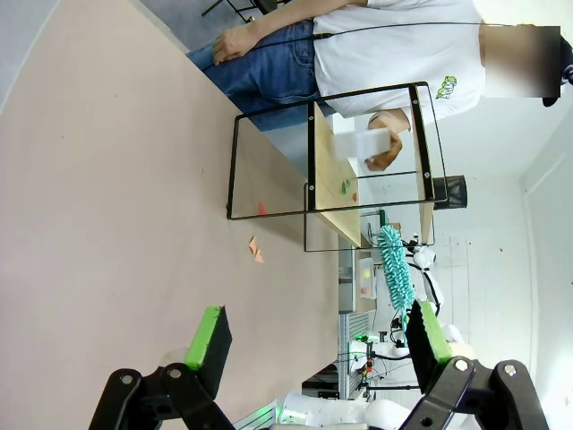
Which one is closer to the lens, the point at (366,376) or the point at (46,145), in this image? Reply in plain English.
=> The nearer to the camera, of the point at (366,376) and the point at (46,145), is the point at (46,145).
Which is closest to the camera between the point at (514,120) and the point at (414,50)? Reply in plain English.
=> Of the point at (514,120) and the point at (414,50), the camera is closer to the point at (414,50).
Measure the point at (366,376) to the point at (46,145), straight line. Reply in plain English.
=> A string stretched from the point at (366,376) to the point at (46,145) would measure 263.7 cm.
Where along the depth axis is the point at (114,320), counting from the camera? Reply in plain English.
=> Judging by eye, the point at (114,320) is 31.2 cm from the camera.
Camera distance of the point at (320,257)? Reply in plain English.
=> The range from the camera to the point at (320,257) is 104.8 cm.
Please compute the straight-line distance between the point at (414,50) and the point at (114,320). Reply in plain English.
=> The distance from the point at (414,50) to the point at (114,320) is 79.5 cm.
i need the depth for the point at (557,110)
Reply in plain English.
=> The image puts the point at (557,110) at a depth of 188.4 cm.
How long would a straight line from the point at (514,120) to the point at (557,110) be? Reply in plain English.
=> The straight-line distance between the point at (514,120) and the point at (557,110) is 42.9 cm.
